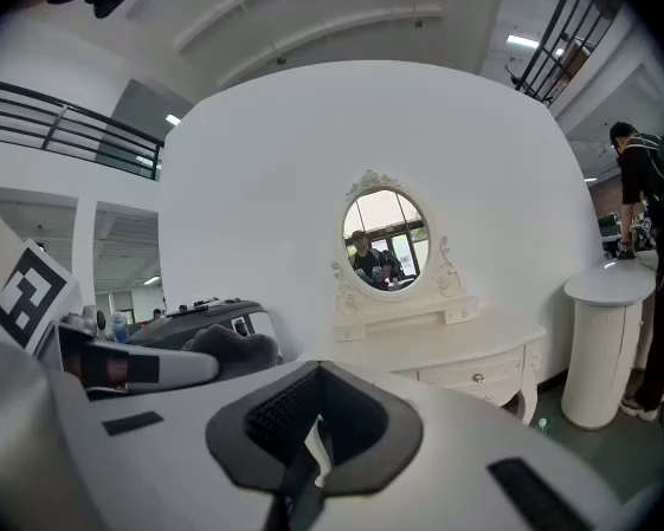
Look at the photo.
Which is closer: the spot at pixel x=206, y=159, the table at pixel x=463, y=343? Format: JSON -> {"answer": "table at pixel x=463, y=343"}
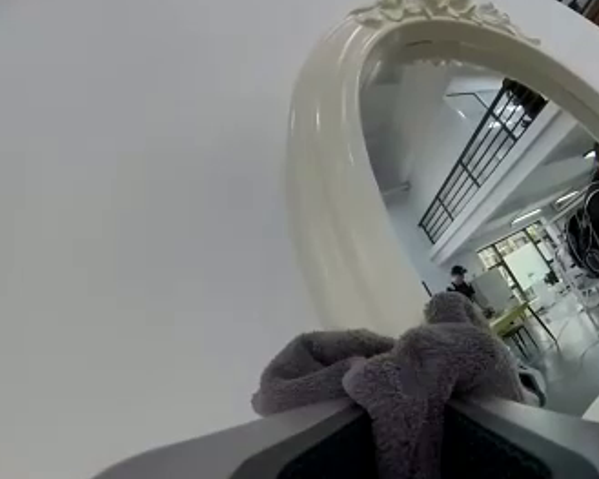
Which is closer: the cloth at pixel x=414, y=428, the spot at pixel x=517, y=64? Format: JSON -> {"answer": "cloth at pixel x=414, y=428"}
